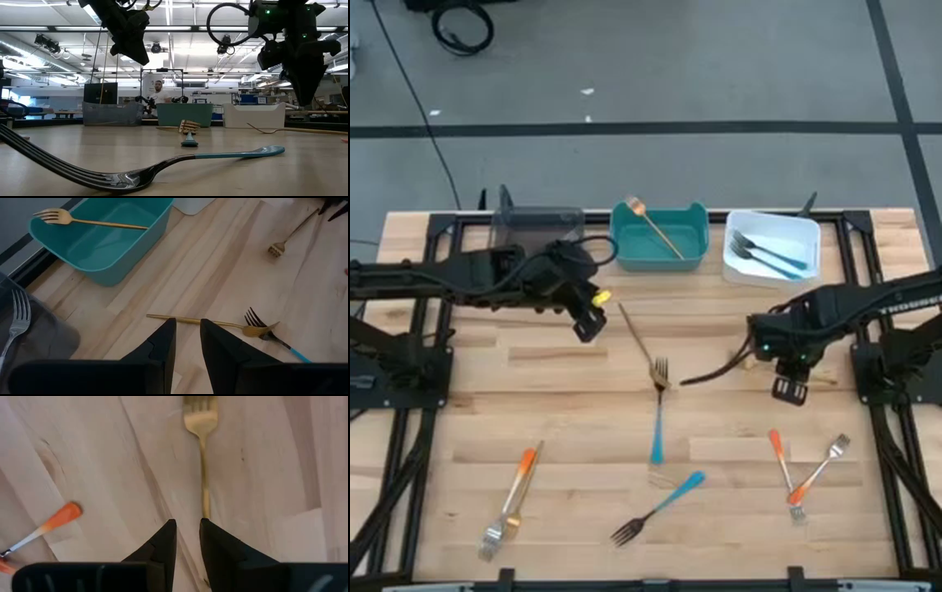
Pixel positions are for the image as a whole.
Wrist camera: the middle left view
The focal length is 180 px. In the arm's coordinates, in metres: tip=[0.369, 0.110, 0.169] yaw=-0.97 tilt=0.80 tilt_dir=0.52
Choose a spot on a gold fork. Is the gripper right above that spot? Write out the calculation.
Gold fork: pixel (92, 221)
Where the gripper would land: (173, 359)
Offset right in the image ~ -0.145 m
Offset up in the image ~ 0.220 m
Image right, in the arm's axes = (cos(yaw), sin(yaw)) = (cos(-0.97), sin(-0.97)) = (0.565, -0.825)
Image up, in the arm's axes = (-sin(yaw), cos(yaw)) = (0.825, 0.565)
Move = offset right * image right + offset up * image up = -0.145 * (0.565, -0.825) + 0.220 * (0.825, 0.565) = (0.100, 0.244) m
Goal = tip + move = (0.369, 0.110) + (0.100, 0.244) = (0.469, 0.354) m
Length of the move = sqrt(0.100**2 + 0.244**2) = 0.264 m
Lined up (within 0.02 m)? 0.264 >= 0.02, so no
